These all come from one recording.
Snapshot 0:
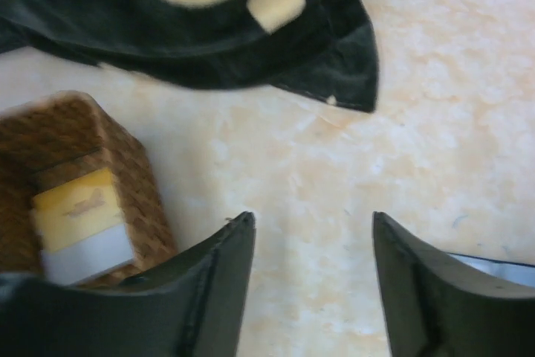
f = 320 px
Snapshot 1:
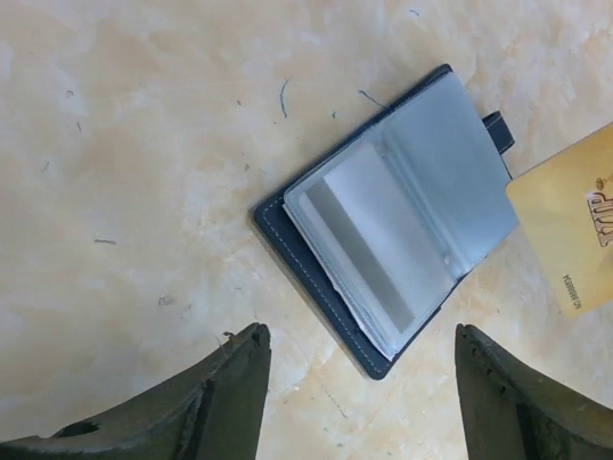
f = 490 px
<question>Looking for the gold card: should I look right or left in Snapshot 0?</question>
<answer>Left.</answer>
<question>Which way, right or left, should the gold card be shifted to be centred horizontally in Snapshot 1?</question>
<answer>Left.</answer>
